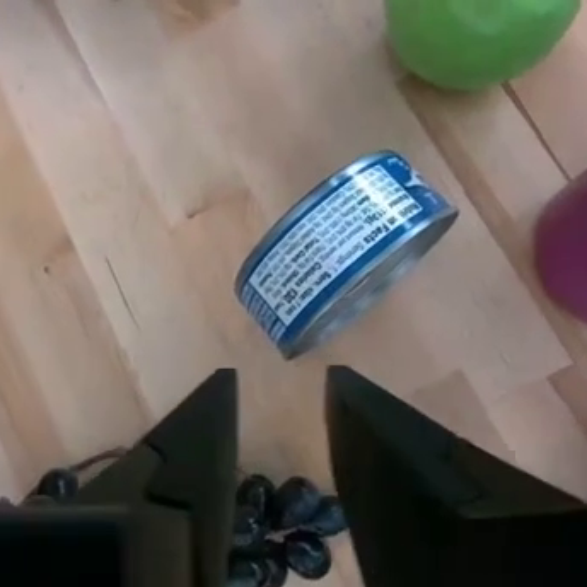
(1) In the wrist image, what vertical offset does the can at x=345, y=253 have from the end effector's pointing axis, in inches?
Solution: 0.3 in up
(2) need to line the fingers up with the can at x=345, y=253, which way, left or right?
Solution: Right
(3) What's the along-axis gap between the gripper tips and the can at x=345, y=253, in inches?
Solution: About 3.0 in
